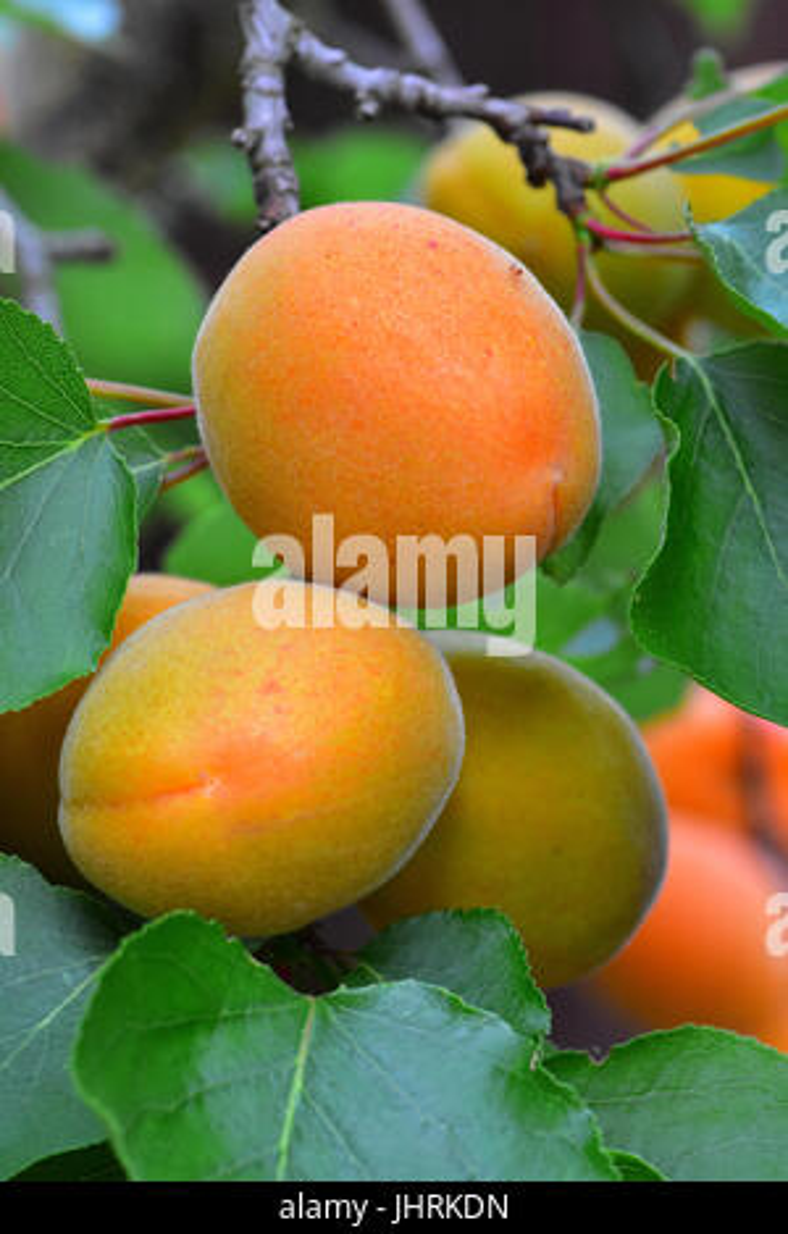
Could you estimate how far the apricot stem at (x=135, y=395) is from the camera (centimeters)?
34.4 cm

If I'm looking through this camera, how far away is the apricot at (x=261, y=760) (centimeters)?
29.2 cm

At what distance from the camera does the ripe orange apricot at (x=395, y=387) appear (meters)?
0.303 m

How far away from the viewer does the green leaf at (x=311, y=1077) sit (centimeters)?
28.0 cm

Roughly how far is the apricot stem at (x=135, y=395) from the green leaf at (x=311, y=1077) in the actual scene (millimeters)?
109 mm

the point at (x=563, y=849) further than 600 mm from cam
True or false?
false

